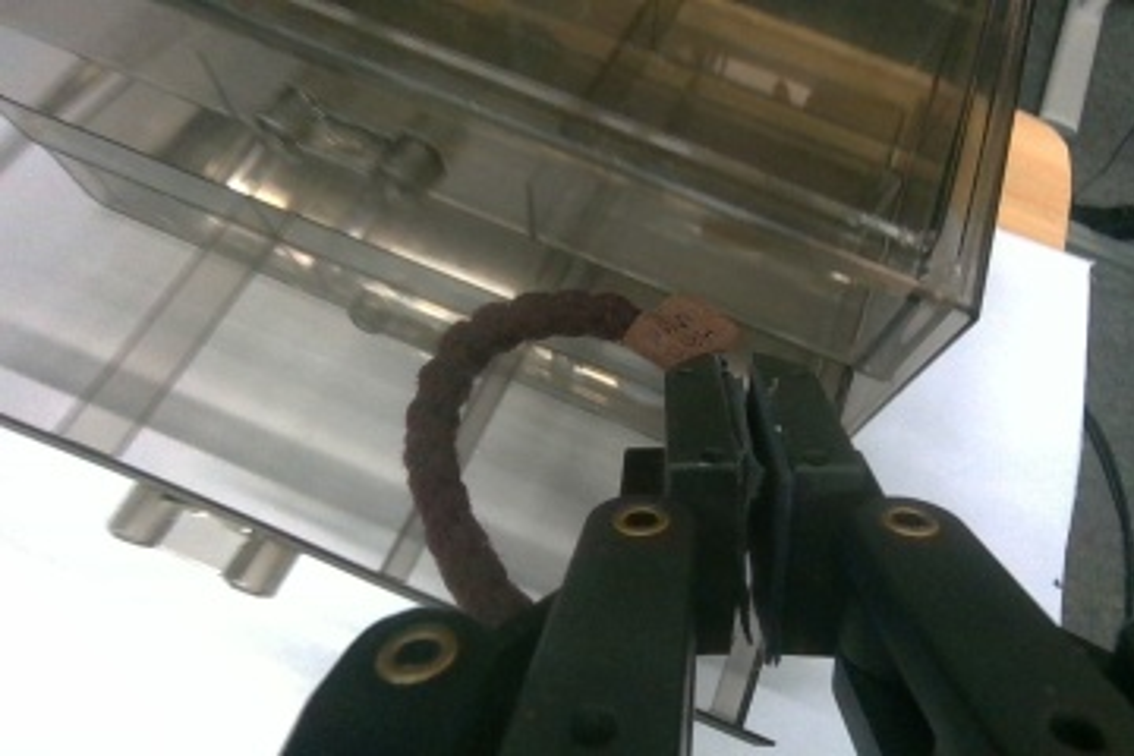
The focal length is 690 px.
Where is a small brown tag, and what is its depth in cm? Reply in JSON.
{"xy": [685, 329], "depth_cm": 12.6}
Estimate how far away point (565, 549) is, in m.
0.19
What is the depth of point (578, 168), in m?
0.12
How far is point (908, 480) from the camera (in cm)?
21.0
